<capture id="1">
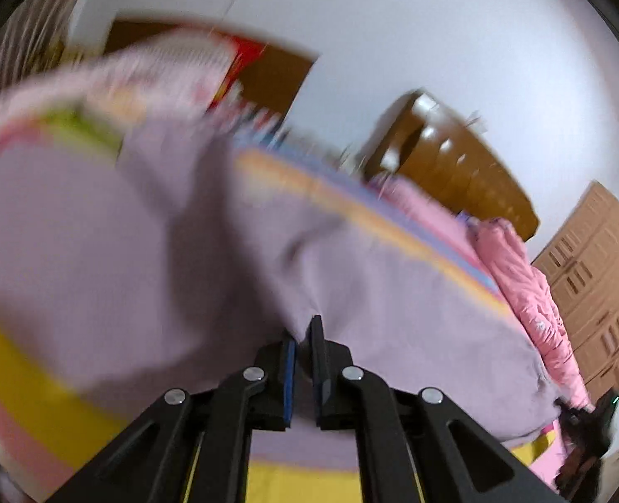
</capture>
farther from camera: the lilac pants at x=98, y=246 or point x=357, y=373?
The lilac pants at x=98, y=246.
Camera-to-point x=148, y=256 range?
15.5 cm.
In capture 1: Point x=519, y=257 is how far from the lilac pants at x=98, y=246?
159.7 cm.
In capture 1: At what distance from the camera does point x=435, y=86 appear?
128.1 cm.
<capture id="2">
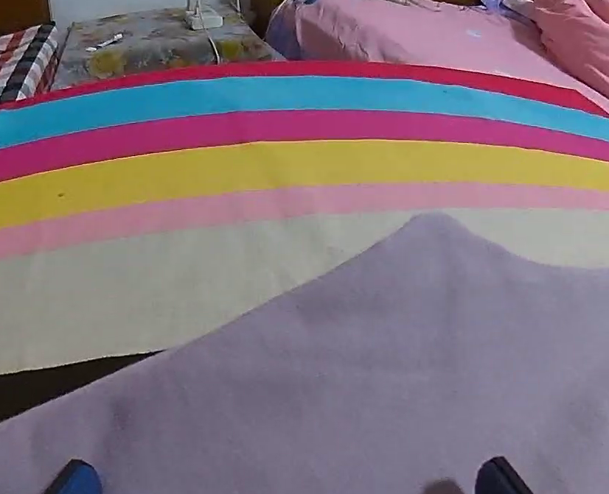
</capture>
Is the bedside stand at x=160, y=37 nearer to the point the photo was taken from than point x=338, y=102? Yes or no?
No.
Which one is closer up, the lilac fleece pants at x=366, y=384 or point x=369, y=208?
The lilac fleece pants at x=366, y=384.
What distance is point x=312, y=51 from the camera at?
98.8 cm.
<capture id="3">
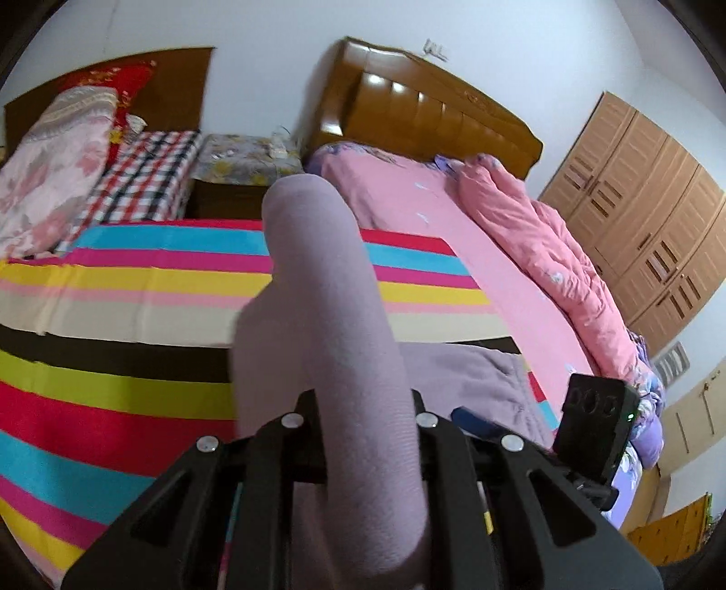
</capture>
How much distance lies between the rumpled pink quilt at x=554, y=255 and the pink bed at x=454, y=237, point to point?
49.7 cm.
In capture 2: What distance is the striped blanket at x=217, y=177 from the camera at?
22.8 cm.
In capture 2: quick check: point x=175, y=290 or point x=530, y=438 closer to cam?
Point x=530, y=438.
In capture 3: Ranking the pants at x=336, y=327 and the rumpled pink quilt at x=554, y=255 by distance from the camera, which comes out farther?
The rumpled pink quilt.
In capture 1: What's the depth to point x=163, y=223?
17.4 cm.
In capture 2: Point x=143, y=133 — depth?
25.8 cm.
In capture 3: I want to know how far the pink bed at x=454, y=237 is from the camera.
95.0 cm.
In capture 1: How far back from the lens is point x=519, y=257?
106.0 cm.
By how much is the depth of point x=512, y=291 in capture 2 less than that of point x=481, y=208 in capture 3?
96.7 cm.
